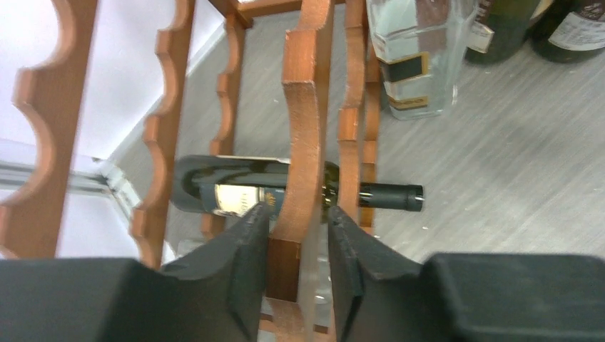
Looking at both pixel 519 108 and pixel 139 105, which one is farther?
pixel 139 105

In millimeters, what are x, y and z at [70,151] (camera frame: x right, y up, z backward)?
(-176, 17, -232)

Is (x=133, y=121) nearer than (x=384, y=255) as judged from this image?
No

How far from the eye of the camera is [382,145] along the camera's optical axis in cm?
38.2

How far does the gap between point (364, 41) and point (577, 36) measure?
19.9 cm

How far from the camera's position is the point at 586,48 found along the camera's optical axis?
0.952 ft

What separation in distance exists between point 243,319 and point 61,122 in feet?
0.735

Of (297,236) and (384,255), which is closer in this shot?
(384,255)

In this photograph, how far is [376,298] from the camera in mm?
52

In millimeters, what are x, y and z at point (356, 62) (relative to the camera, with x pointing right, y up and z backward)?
(47, 96, -266)

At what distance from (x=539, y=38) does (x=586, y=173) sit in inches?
5.73

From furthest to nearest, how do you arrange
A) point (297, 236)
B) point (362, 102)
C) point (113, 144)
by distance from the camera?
point (113, 144)
point (362, 102)
point (297, 236)

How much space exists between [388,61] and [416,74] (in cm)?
3.4

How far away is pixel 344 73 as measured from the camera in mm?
411

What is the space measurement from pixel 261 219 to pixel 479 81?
0.341 metres

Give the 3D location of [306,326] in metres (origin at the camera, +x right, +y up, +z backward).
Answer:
(0.002, -0.070, -0.140)

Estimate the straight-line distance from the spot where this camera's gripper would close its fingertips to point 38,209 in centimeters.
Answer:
19.2

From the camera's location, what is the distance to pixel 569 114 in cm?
31.9

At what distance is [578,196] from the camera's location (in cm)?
30.8

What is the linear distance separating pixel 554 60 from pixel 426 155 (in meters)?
0.164

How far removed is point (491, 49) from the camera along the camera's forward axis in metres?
0.315

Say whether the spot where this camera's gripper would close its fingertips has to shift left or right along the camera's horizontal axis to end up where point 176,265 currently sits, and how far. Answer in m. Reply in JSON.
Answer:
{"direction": "left", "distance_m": 0.028}

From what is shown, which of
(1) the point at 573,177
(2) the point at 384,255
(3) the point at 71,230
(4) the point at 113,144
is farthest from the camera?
(4) the point at 113,144

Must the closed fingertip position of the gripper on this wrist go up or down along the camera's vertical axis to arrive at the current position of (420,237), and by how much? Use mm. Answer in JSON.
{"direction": "down", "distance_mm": 56}

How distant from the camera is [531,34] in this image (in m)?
0.326

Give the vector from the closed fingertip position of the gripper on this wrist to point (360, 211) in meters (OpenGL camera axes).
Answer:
(0.068, -0.025, -0.196)

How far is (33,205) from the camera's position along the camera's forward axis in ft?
0.690
